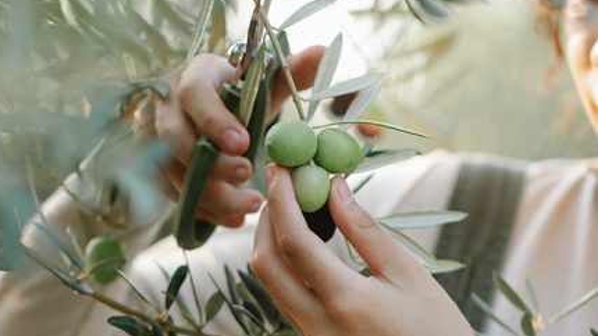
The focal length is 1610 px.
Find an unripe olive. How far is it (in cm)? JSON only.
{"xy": [310, 188], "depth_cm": 73.9}
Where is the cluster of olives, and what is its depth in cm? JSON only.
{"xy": [308, 149], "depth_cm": 72.1}
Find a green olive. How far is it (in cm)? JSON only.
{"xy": [291, 143], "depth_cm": 71.7}
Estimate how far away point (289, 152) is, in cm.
71.9
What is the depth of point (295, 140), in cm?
71.5
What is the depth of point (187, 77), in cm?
89.1
